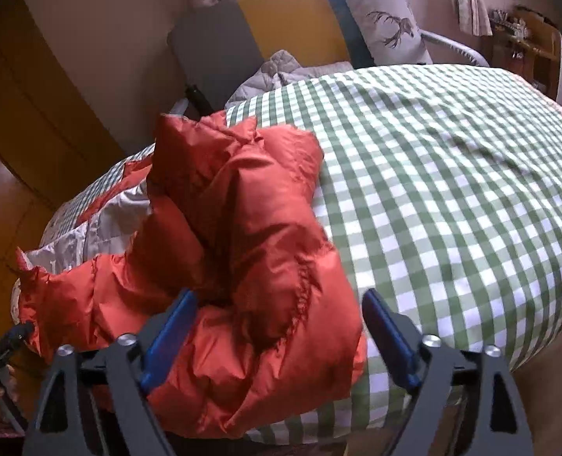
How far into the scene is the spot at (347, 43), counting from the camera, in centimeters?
Approximately 78.7 cm.
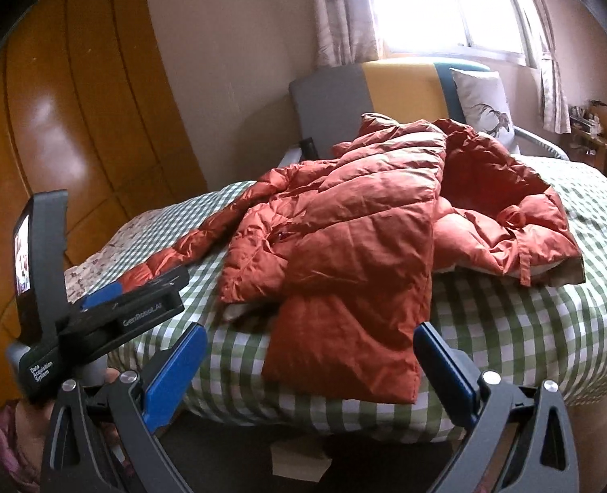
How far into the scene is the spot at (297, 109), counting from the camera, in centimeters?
Approximately 106.4 cm.
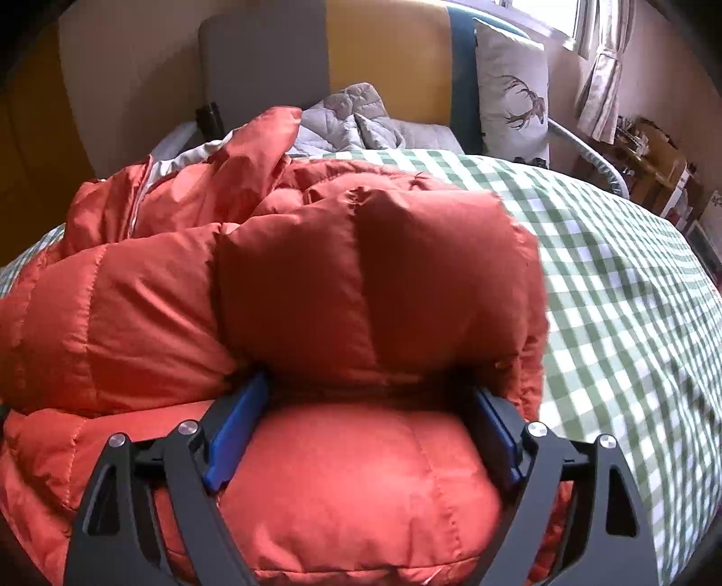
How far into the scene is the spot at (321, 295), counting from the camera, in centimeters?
Approximately 8.6 cm.
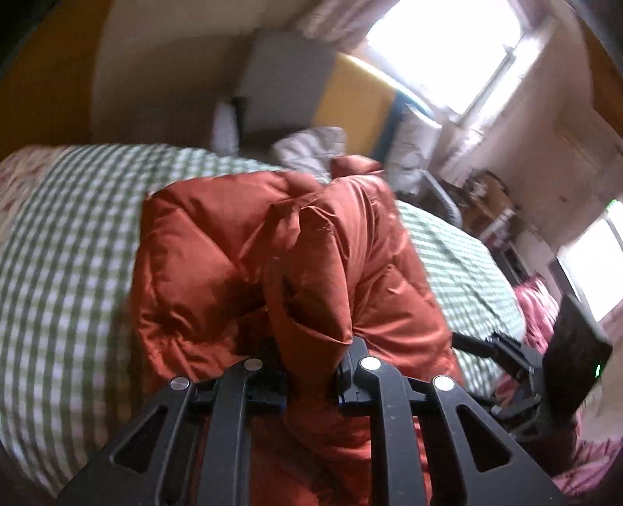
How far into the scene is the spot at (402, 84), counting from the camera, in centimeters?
Approximately 111.5 cm.
